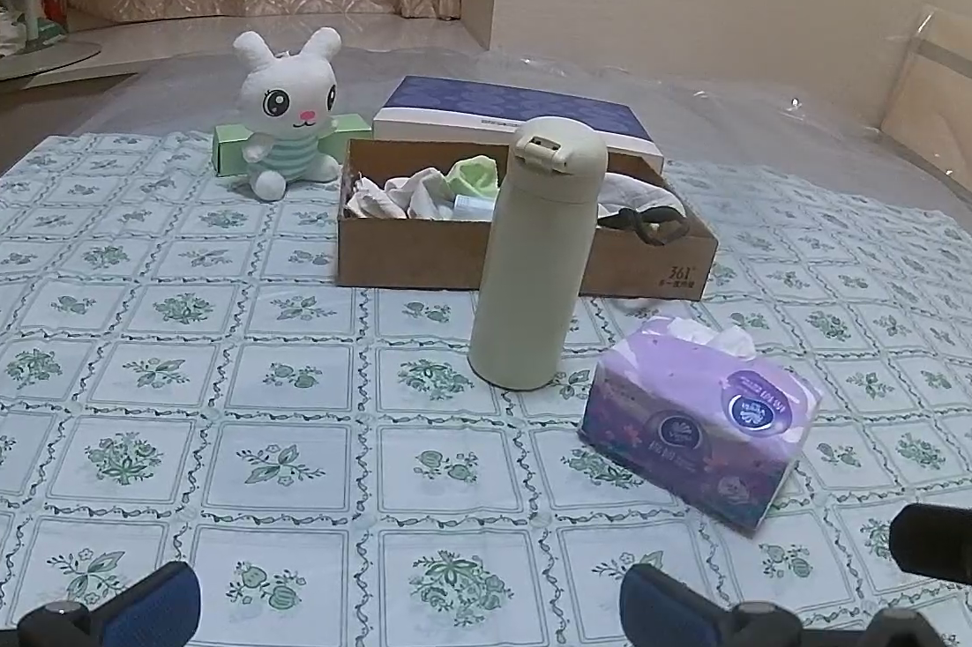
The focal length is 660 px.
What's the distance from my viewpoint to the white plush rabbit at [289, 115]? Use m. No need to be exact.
Maybe 0.62 m.
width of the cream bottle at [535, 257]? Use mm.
65 mm, roughly.
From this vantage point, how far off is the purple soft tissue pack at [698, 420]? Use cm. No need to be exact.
Close to 35 cm.
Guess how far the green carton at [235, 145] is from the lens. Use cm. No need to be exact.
71 cm or so.
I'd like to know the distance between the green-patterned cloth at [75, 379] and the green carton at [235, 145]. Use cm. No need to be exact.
Approximately 40 cm.
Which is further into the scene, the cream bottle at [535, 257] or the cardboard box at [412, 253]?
The cardboard box is deeper.
